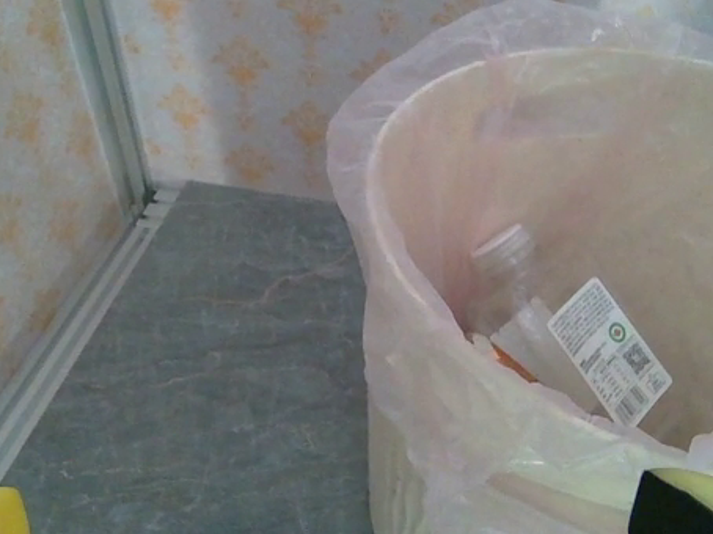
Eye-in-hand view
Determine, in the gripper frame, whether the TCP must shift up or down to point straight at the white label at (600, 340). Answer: down
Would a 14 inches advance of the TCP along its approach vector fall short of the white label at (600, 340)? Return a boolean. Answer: false
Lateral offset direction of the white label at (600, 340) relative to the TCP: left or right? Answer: right
